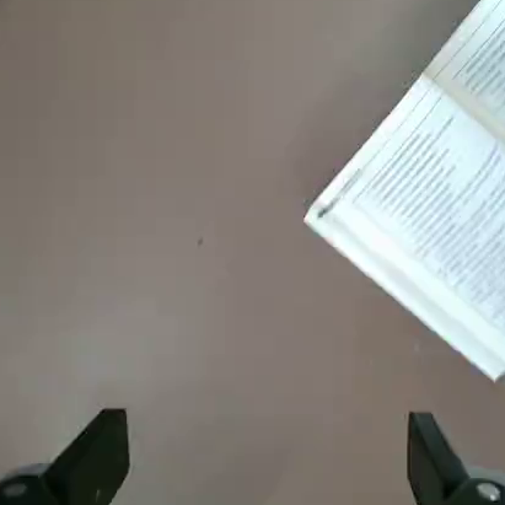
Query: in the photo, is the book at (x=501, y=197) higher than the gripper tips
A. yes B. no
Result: A
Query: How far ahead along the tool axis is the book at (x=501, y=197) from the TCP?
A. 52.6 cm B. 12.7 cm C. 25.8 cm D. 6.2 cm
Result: C
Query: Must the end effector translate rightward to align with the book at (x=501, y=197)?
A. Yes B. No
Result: A
